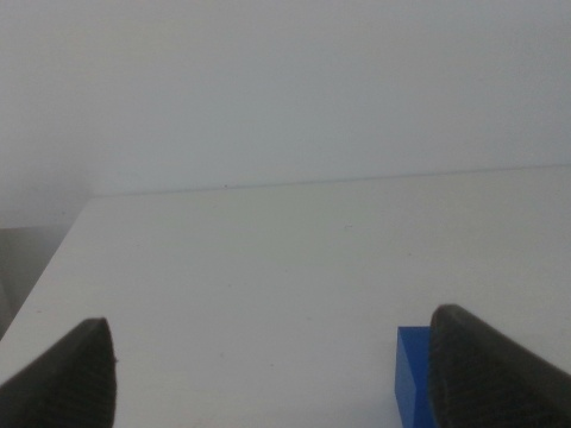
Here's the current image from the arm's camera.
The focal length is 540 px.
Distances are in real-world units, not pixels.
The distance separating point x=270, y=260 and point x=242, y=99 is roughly 20 centimetres.
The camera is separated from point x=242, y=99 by 59 centimetres.
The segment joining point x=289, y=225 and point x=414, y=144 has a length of 18 centimetres.
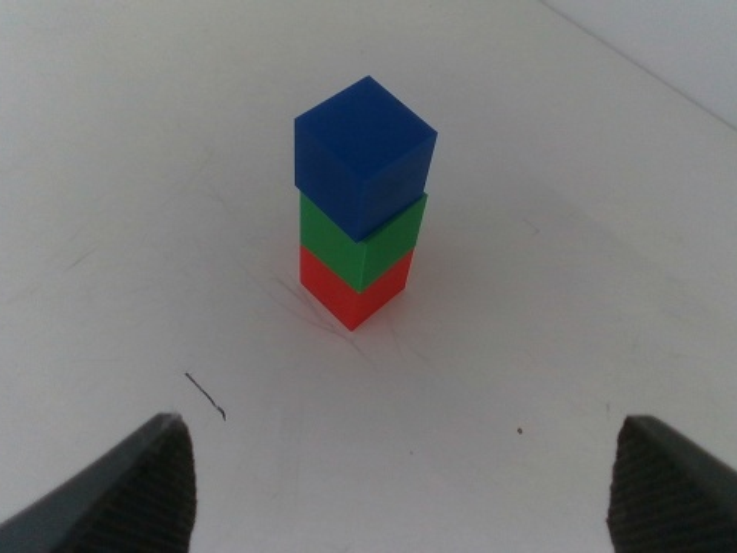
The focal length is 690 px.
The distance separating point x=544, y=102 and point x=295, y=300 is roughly 27 centimetres.
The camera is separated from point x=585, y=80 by 57 centimetres.
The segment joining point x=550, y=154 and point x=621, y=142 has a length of 6 centimetres.
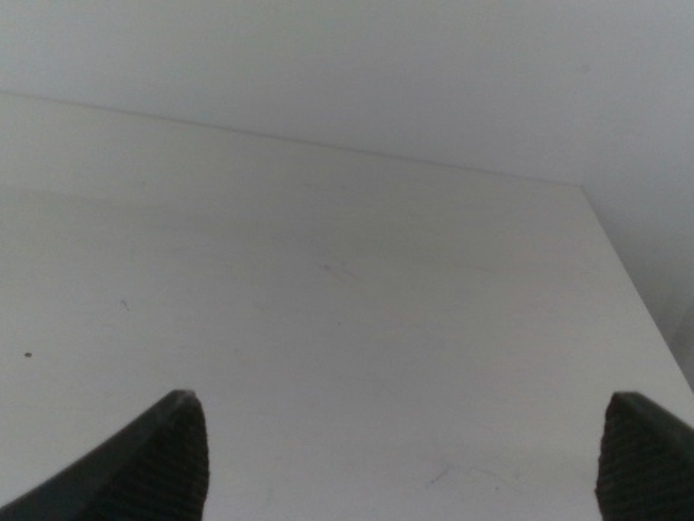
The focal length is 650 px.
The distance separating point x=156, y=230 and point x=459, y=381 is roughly 22 centimetres.
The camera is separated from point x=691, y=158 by 63 centimetres.
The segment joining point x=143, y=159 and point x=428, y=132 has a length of 27 centimetres.
